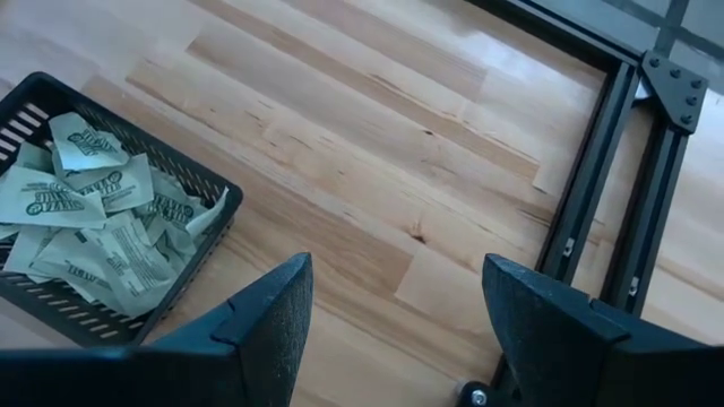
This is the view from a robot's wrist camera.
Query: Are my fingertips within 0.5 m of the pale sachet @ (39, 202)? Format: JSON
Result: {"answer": true}
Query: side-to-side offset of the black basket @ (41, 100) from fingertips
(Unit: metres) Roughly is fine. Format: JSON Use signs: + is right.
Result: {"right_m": -0.22}
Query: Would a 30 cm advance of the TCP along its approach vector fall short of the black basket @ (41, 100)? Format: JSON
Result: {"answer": false}
